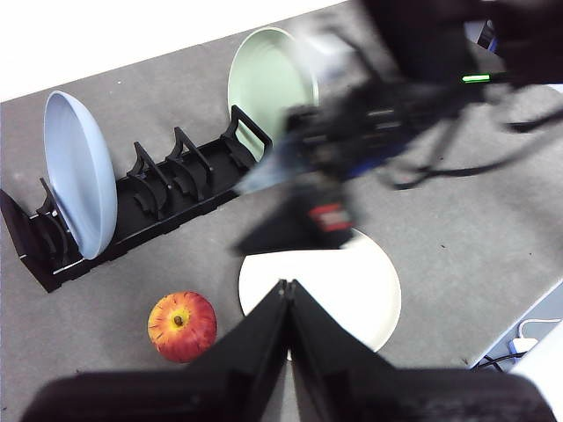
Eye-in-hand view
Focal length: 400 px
The plate near (351, 289) sits 51.1 centimeters from the camera.
The distance between the camera and the rack near (158, 198) comes out to 56.9 centimeters.
By my estimate, the surface at (126, 328) is 47.3 centimeters from the camera.
